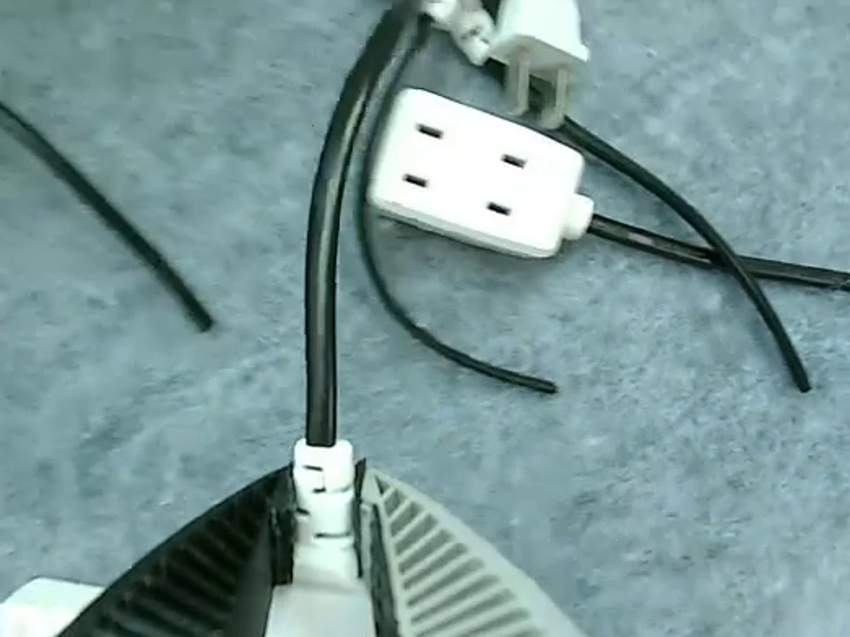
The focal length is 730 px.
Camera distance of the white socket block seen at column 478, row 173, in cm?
18
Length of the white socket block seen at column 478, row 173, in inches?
2
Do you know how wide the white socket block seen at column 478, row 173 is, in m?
0.03
